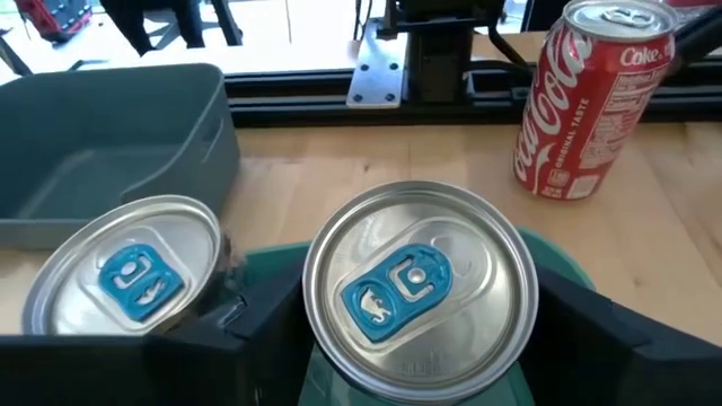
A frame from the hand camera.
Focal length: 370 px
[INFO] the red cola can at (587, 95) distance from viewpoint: 200 millimeters
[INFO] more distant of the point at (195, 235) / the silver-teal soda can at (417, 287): The point at (195, 235)
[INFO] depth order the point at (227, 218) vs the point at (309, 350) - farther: The point at (227, 218)
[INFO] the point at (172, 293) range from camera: 91 millimeters
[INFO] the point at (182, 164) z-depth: 232 millimeters
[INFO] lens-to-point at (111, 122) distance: 330 millimeters
